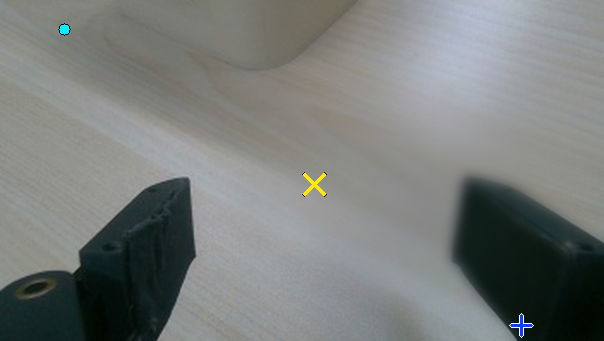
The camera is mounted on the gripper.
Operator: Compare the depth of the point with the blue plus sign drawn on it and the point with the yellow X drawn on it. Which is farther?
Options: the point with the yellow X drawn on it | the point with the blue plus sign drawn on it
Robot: the point with the yellow X drawn on it
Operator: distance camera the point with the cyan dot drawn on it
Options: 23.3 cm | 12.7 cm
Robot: 23.3 cm
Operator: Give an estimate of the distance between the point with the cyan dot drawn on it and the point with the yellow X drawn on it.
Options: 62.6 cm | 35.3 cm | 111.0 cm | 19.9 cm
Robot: 19.9 cm
